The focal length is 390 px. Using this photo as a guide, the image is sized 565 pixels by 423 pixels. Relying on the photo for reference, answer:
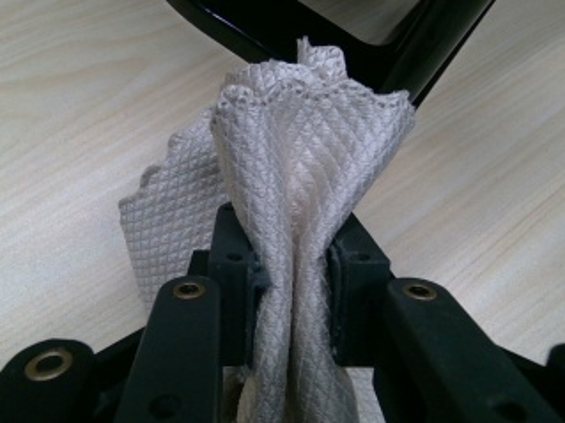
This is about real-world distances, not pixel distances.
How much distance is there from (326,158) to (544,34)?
216 millimetres

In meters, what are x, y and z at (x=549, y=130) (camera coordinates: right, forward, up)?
(0.135, 0.206, 0.041)

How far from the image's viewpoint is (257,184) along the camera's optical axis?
0.282 feet

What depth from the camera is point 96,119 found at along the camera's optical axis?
0.529 feet

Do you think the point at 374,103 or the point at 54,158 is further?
the point at 54,158

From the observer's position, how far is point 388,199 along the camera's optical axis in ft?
0.57

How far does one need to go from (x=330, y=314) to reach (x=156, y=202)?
0.07 metres

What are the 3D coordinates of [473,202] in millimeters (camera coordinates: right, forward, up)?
(86, 182, 4)

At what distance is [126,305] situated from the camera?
0.14 meters

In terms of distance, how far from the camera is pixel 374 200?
6.77 inches

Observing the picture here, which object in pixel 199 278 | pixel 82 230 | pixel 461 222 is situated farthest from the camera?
pixel 461 222

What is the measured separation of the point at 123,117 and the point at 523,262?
0.19 m

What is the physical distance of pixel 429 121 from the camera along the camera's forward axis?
195 mm

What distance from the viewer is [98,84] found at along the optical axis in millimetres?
168

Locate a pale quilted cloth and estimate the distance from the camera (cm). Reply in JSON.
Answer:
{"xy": [298, 151], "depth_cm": 9.4}

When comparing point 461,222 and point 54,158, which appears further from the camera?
point 461,222

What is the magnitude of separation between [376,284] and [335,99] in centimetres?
4.4

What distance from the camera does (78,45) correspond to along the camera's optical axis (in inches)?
6.83
